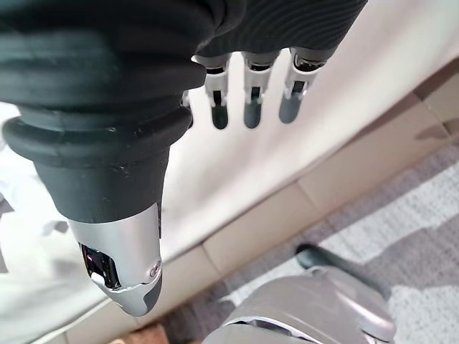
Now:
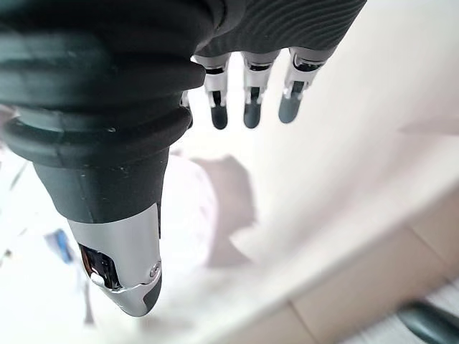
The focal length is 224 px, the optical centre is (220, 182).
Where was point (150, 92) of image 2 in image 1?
on the gripper
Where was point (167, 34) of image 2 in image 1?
on the gripper
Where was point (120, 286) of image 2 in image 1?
on the gripper
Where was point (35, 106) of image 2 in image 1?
on the gripper
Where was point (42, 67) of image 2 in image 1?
on the gripper
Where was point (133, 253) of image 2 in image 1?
on the gripper
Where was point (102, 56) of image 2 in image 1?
on the gripper
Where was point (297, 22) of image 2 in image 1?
on the gripper
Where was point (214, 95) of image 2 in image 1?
on the gripper
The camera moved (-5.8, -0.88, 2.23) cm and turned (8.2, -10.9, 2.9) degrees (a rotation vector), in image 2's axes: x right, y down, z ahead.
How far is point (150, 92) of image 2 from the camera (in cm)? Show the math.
In image 1: it moves with the camera, so can't triangulate
Depth by eye ≈ 4.9 cm
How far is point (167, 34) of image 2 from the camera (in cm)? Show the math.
In image 1: it moves with the camera, so can't triangulate
Depth by eye ≈ 4.8 cm
